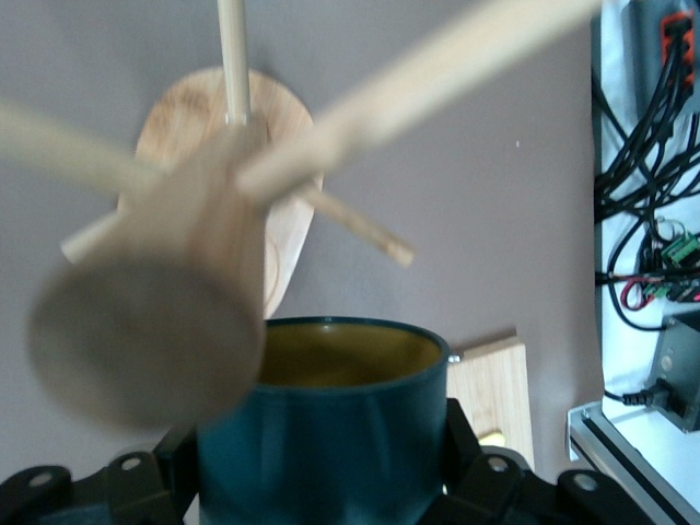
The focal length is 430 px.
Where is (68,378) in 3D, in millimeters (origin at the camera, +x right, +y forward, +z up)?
(-46, 68, -18)

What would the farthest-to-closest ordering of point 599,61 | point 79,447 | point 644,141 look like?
point 79,447 > point 599,61 > point 644,141

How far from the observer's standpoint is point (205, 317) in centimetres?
7.1

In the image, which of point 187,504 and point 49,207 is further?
point 49,207

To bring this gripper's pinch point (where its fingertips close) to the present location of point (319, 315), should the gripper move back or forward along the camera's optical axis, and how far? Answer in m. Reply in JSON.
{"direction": "forward", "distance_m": 0.215}

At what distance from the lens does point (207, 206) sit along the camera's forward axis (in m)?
0.088

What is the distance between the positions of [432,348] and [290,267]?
0.223m

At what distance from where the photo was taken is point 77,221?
31.5cm

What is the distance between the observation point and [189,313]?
7.0cm

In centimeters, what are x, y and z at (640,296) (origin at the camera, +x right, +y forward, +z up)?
(30.0, 43.9, -3.1)

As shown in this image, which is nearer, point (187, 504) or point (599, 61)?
point (187, 504)

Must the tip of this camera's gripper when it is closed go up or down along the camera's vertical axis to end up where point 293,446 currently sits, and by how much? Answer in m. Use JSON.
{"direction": "up", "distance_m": 0.021}

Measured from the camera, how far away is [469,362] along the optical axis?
40.6 cm

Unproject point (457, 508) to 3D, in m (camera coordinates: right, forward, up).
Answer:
(0.022, 0.088, -0.050)

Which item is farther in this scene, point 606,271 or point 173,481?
point 606,271

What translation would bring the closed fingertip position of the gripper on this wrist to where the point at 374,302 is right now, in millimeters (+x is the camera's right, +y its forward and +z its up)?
(29, 216, 31)

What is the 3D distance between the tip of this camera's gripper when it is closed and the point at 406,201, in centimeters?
22.5

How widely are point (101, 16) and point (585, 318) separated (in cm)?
47.5

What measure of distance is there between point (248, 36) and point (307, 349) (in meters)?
0.232

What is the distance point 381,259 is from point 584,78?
217 millimetres

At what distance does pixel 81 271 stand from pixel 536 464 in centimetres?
54.8

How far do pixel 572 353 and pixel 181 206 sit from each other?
451 mm

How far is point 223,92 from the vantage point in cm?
28.8

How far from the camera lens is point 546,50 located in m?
0.321

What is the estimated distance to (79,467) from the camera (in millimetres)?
399

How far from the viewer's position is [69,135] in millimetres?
292

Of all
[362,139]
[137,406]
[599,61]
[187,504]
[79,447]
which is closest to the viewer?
[137,406]
